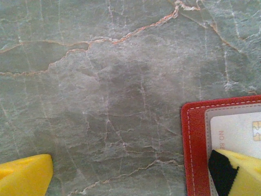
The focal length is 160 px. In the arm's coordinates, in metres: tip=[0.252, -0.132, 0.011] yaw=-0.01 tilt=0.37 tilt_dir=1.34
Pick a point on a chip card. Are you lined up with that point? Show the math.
Chip card: at (234, 132)
Going straight down, the gripper lands at: (130, 155)
Error right in the picture ≈ 0.064 m
Error up in the picture ≈ 0.013 m
Picture right, in the arm's axes = (cos(yaw), sin(yaw)) = (cos(-0.01), sin(-0.01)) = (1.000, -0.010)
Picture up, in the arm's axes = (-sin(yaw), cos(yaw)) = (0.010, 1.000)
Move = error right * picture right + error up * picture up = 0.064 * (1.000, -0.010) + 0.013 * (0.010, 1.000) = (0.064, 0.012) m
Target = tip + move = (0.252, -0.132) + (0.064, 0.012) = (0.316, -0.120) m
Distance to move = sqrt(0.064^2 + 0.012^2) = 0.065 m
Lined up (within 0.02 m)? 0.065 >= 0.02, so no
